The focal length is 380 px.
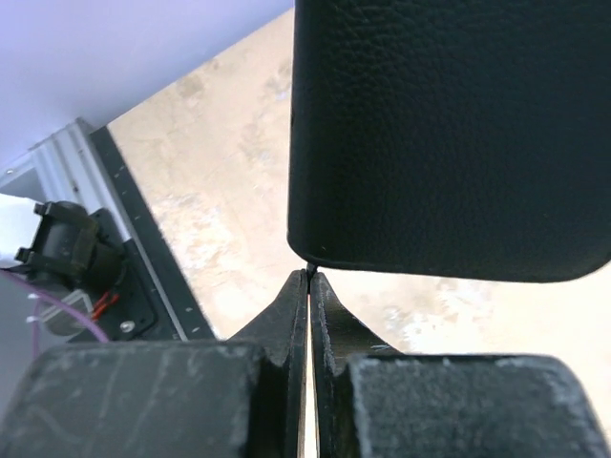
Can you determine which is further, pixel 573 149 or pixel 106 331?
pixel 106 331

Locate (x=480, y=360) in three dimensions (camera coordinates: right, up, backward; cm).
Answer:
(1.5, -1.1, -3.3)

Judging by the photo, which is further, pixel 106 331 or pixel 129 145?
pixel 129 145

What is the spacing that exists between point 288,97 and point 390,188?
51.5 centimetres

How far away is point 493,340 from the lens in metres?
0.40

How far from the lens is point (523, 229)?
106mm

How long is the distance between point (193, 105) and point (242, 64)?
0.347 feet

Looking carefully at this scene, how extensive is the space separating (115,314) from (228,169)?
0.796 ft

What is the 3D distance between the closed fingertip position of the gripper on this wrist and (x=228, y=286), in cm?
34.2

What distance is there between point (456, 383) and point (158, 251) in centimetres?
52.8

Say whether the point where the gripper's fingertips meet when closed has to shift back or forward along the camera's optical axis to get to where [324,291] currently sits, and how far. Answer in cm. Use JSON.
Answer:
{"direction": "back", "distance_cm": 3.1}

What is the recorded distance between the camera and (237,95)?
1.936ft

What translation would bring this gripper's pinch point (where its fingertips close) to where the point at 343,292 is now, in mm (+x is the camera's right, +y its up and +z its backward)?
(37, -50, -295)

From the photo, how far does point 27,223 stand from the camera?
0.35m

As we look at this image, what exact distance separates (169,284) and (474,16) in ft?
1.55

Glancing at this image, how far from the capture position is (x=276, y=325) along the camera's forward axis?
8.9 centimetres

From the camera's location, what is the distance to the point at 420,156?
9.7 centimetres

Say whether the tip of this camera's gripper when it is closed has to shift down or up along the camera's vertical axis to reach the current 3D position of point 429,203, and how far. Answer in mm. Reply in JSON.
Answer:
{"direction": "up", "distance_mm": 26}

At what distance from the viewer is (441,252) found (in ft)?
0.35

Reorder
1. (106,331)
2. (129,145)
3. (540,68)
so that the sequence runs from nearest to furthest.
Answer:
(540,68)
(106,331)
(129,145)

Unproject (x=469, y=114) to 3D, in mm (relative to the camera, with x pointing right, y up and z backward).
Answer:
(40, 30, -95)

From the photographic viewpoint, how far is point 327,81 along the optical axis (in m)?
0.09

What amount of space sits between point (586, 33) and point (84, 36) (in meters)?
0.64

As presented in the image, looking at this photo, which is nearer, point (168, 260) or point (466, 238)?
point (466, 238)

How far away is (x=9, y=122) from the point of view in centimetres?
56.9

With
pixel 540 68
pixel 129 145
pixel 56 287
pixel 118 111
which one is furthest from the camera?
pixel 118 111

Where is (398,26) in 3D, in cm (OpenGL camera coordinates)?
(2.0, 4.8, -8.6)
